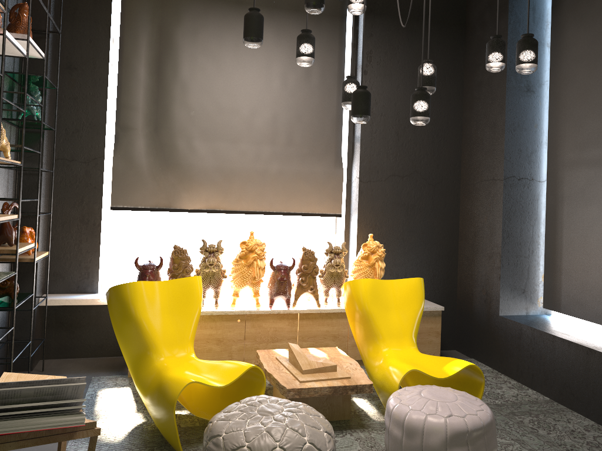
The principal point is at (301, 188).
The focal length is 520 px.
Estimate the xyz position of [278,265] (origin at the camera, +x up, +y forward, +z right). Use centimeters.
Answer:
(-65, 436, -19)

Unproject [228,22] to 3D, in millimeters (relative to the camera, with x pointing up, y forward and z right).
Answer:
(1569, 4913, -686)

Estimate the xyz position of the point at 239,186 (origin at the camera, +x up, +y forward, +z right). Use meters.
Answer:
(0.01, 4.92, -0.58)

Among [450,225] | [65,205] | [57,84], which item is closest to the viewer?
[57,84]

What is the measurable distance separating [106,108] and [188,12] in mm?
1155

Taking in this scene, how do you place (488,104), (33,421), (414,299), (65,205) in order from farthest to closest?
(488,104) > (65,205) > (414,299) > (33,421)

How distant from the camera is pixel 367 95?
323 centimetres

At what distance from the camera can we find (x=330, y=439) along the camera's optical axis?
2.56 meters

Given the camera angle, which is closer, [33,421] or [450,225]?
[33,421]

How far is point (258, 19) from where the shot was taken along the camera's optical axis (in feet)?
10.3

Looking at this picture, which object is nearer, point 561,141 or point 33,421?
point 33,421

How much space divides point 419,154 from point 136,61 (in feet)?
9.26

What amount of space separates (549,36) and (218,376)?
4115 mm

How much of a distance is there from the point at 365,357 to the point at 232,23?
127 inches

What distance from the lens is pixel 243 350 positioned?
4300 millimetres

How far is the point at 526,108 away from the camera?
471cm

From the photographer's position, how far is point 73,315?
452cm

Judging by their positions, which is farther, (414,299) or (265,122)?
(265,122)

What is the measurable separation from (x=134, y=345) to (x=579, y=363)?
3.09m

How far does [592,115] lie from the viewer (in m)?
4.24

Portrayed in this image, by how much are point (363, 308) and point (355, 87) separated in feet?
5.28

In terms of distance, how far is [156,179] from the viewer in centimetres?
473

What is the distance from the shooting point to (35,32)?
4206mm
